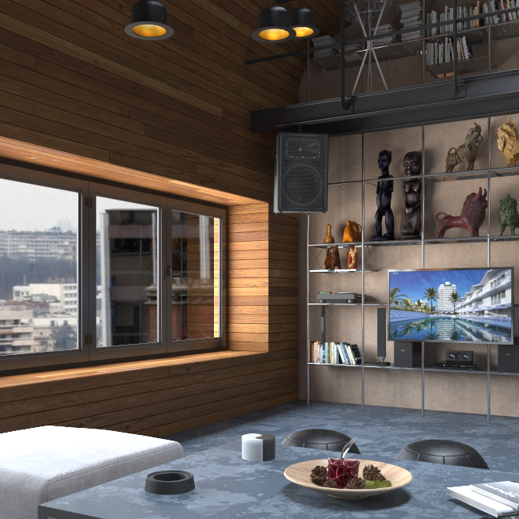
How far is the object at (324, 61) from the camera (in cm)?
684.7
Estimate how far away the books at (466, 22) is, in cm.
614.5
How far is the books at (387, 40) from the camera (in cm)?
656.7
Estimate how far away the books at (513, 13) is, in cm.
598.4
